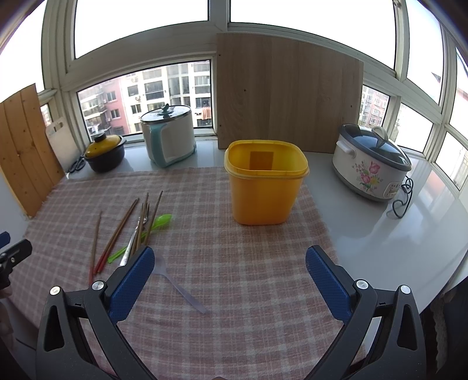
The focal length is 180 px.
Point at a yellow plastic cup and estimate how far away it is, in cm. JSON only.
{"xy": [267, 172], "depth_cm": 26.6}
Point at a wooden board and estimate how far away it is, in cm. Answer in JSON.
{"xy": [288, 90], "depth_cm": 49.6}
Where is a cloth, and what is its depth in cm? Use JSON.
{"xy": [268, 324], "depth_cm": 21.9}
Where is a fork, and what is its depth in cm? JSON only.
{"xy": [127, 251], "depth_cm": 30.4}
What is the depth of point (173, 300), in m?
0.247
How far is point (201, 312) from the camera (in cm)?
23.5
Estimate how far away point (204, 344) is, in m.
0.195
